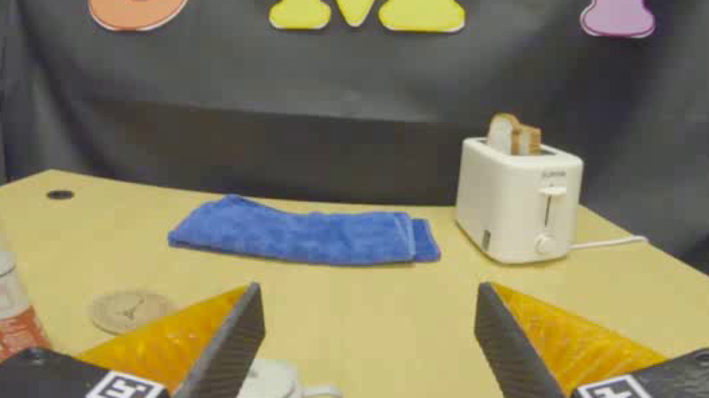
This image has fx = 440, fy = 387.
How much farther off is point <268, 139> than point <367, 237>, in mm? Leave out the unit.
155
How much farther off is point <307, 152> than point <389, 367>, in mm? Leave out the unit.
414
How much farther off is point <275, 104> than point <306, 291>, in mm? Leave out the unit.
248
Point <367, 237> and point <307, 152>: distance, in mm? Leave out the unit.
248
What is the distance between the camera and point <568, 19>, in mm? Leave out the unit.
621
What distance separates point <306, 291> from point <275, 104>, in mm? Leave out the unit.
411
How far is point <389, 367> from point <268, 139>, in mm? Leave out the unit.
538
